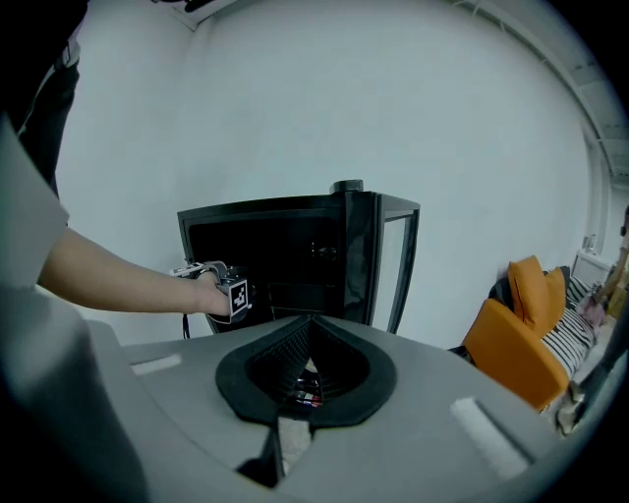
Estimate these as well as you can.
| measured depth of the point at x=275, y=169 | 54.9 cm. |
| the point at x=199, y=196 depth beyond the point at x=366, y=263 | 43.7 cm. |
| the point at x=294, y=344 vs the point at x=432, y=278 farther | The point at x=432, y=278. |
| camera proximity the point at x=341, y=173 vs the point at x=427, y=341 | The point at x=341, y=173. |
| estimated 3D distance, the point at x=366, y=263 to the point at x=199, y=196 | 84.3 cm. |
